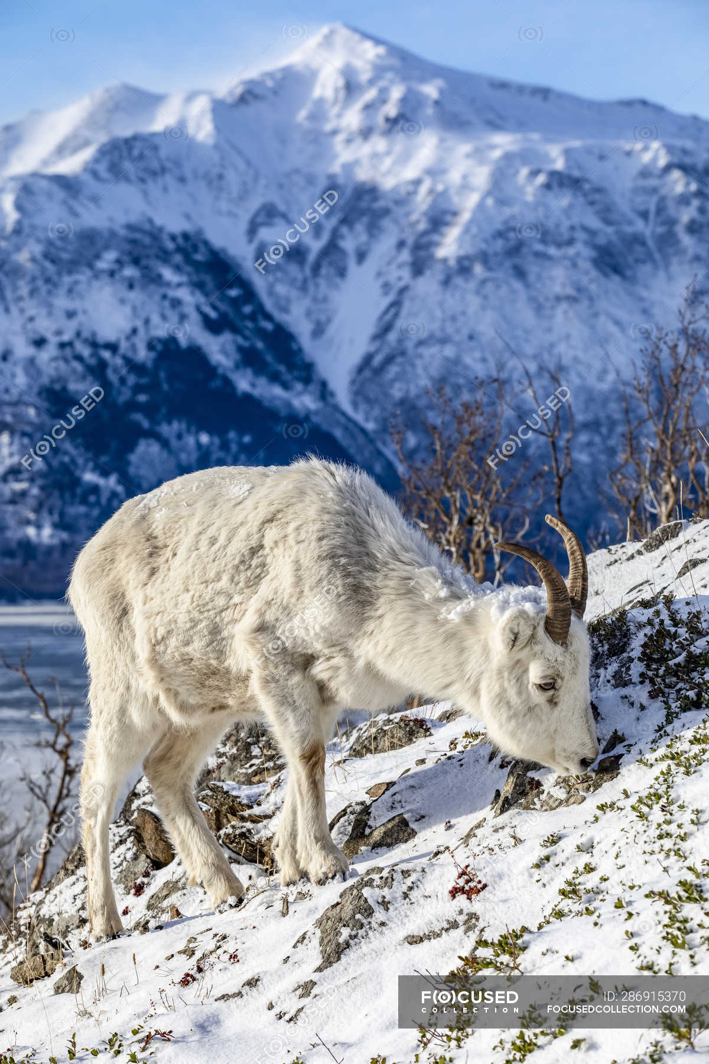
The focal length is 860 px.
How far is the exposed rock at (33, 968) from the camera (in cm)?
620.3
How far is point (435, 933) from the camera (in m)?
4.145
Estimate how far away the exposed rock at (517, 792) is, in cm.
518.0
